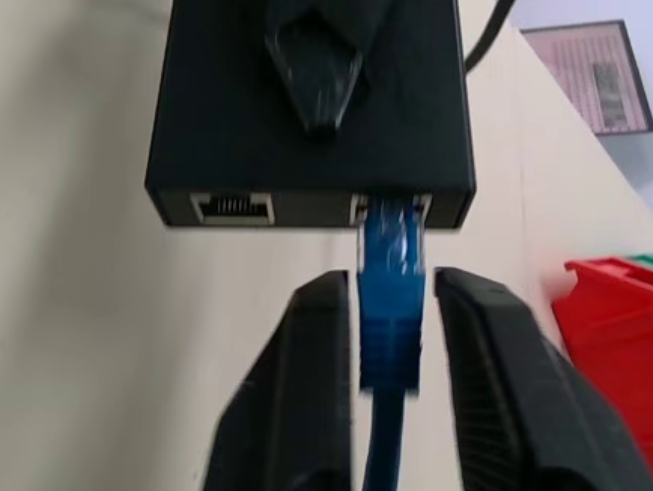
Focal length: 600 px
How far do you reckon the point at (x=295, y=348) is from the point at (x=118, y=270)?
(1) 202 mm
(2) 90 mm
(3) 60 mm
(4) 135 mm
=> (4) 135 mm
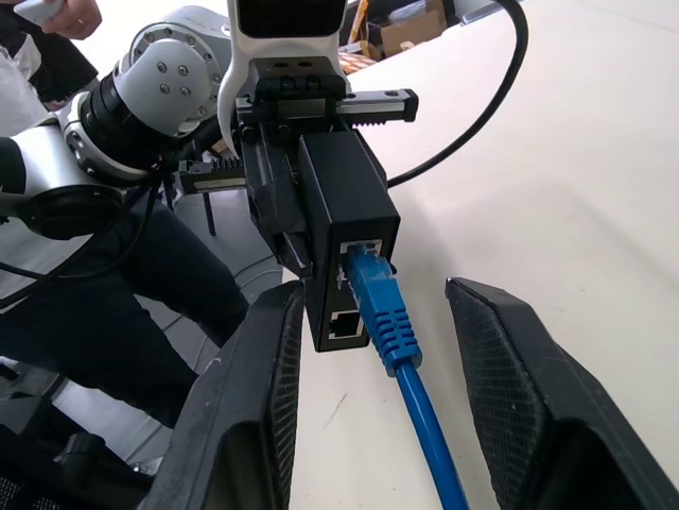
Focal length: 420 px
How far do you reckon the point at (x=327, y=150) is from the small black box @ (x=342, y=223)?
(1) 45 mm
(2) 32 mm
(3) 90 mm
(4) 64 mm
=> (2) 32 mm
